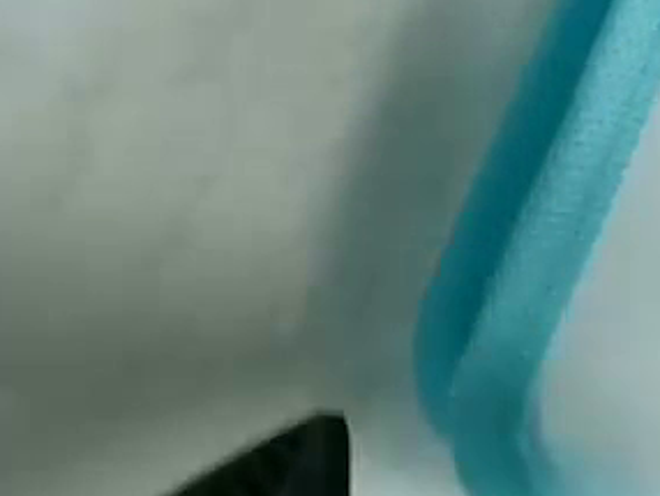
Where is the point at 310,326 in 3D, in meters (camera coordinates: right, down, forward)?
(-0.003, 0.013, 0.175)

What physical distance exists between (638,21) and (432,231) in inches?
1.91

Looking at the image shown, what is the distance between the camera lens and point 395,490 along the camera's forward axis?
17.4cm

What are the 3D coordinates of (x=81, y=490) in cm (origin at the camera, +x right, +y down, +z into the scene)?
(-3.9, 3.8, 16.6)

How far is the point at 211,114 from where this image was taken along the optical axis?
6.89 inches

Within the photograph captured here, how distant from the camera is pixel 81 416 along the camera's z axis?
0.549 feet

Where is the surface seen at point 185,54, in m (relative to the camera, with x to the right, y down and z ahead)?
(-0.024, -0.032, 0.175)

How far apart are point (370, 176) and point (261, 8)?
3.3 cm

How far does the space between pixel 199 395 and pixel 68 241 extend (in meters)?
0.032

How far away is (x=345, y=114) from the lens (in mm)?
179

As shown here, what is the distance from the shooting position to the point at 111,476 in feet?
0.548

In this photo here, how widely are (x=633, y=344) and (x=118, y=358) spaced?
9.0cm

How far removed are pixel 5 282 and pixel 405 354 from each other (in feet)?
0.215

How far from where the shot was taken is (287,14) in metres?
0.179

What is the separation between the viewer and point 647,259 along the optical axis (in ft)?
0.613

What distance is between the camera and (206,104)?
0.574 ft

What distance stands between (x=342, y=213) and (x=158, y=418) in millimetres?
46

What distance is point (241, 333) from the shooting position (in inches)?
6.81
